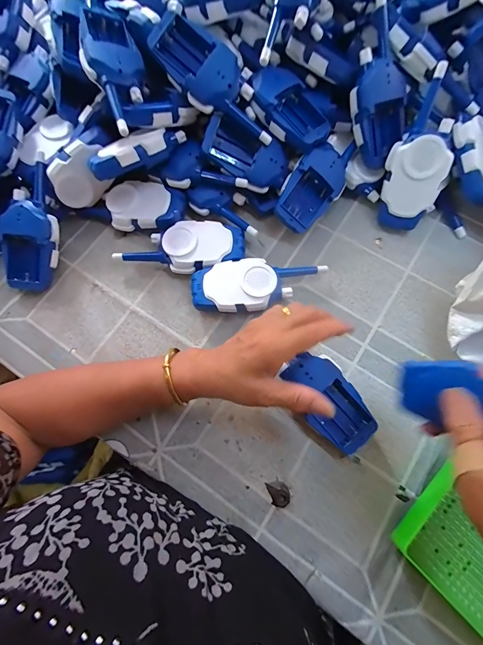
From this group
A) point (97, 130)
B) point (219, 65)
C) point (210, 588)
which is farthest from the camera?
point (97, 130)

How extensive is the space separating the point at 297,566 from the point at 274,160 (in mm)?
447

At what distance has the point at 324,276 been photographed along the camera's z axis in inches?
15.19

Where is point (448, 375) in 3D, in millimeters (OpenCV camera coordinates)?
(163, 41, 233)

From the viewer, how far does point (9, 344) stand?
36.6cm

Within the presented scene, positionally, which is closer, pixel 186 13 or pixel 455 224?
pixel 186 13

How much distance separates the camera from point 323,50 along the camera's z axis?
12.82 inches

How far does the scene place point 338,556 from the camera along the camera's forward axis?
11.84 inches

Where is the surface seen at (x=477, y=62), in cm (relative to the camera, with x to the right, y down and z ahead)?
(26.4, -29.0, 33.0)

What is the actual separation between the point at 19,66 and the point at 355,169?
436 mm

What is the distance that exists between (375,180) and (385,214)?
0.048 metres

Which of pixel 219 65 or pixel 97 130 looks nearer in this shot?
pixel 219 65

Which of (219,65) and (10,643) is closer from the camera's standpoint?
(10,643)

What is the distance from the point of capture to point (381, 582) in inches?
11.60

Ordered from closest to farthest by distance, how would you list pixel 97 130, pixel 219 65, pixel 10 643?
pixel 10 643, pixel 219 65, pixel 97 130

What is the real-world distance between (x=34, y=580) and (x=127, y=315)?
26.5cm

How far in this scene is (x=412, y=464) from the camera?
1.069 feet

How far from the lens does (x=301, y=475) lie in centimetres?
32.2

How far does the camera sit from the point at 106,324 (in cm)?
37.5

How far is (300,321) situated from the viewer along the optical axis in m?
0.269

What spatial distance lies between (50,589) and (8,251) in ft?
1.205

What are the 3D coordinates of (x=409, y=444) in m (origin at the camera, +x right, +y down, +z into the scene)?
(0.187, 0.135, 0.328)

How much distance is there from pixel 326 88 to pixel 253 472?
1.502 feet
